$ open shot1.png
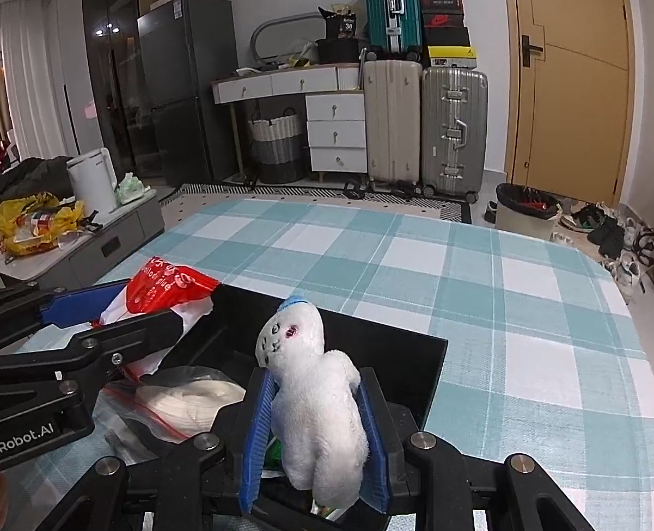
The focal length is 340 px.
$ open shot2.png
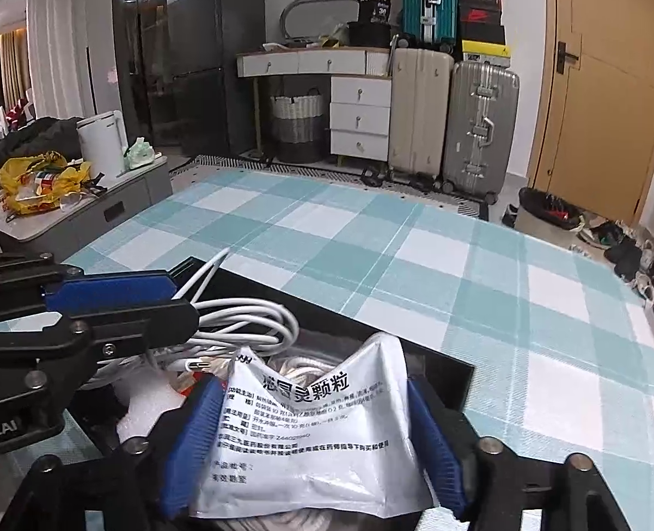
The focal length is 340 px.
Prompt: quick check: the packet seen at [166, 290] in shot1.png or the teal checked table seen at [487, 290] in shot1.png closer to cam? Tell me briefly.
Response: The packet, by the look of it.

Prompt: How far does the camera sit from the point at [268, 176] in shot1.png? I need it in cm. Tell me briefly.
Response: The camera is 209.4 cm from the point at [268, 176] in shot1.png.

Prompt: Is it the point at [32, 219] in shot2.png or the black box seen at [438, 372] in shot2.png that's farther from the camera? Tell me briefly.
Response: The point at [32, 219] in shot2.png, it's more distant.

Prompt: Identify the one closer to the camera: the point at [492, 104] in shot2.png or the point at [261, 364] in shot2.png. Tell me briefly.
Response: The point at [261, 364] in shot2.png sits closer.

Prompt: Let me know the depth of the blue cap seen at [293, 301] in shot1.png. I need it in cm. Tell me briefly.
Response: I'd estimate 14.5 cm.

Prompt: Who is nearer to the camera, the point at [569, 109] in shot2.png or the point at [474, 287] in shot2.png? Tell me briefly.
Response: The point at [474, 287] in shot2.png is closer to the camera.

